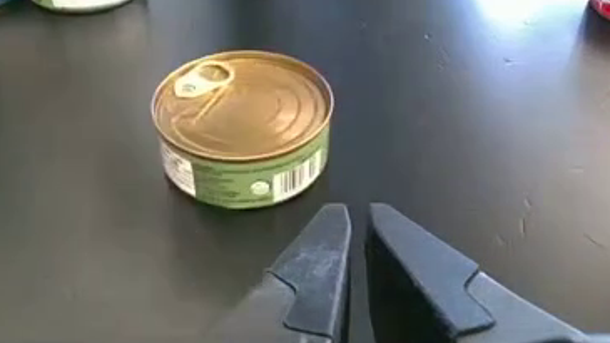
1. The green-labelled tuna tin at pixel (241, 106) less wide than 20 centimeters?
yes
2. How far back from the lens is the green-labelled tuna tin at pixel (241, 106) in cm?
25 centimeters
